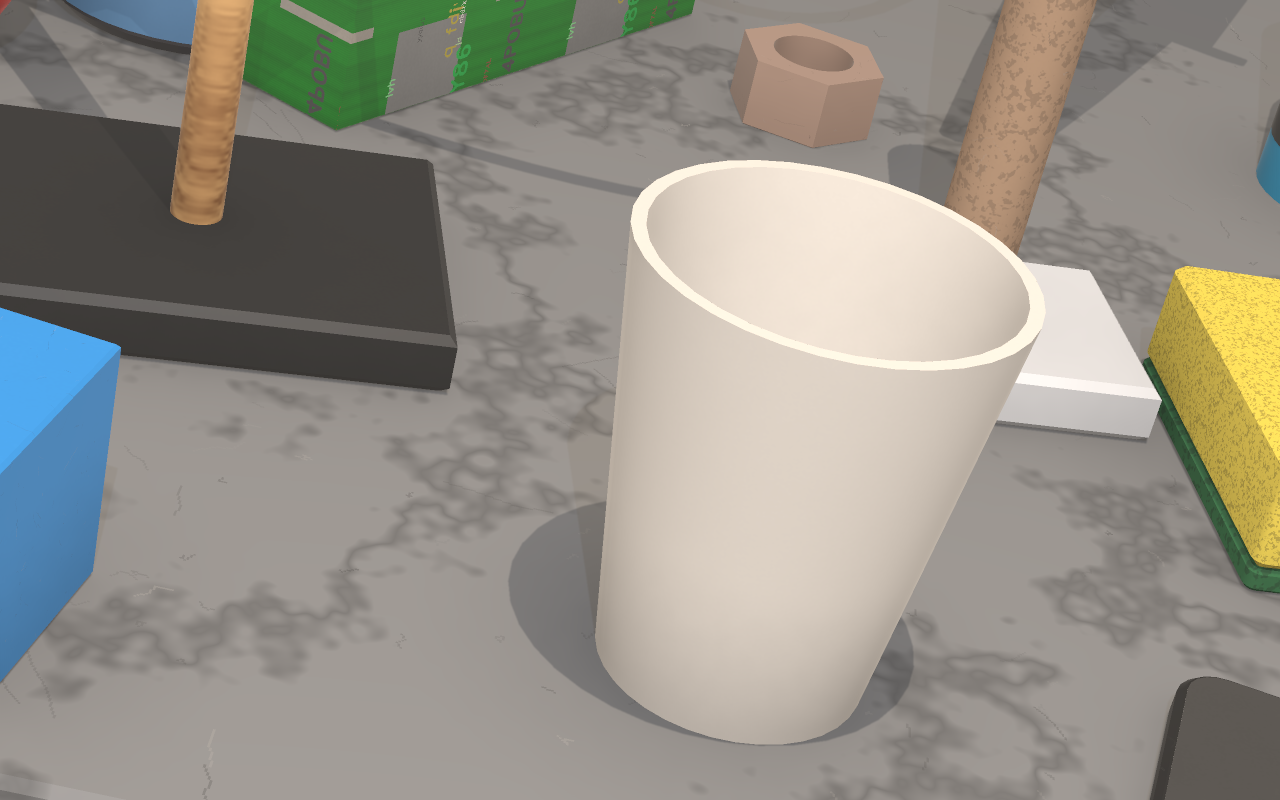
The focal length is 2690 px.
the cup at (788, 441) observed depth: 48.4 cm
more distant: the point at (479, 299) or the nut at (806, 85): The nut at (806, 85)
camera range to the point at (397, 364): 61.5 cm
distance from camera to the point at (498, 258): 68.4 cm
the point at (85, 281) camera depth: 60.1 cm
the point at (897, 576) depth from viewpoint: 51.4 cm
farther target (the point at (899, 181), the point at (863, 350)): The point at (899, 181)
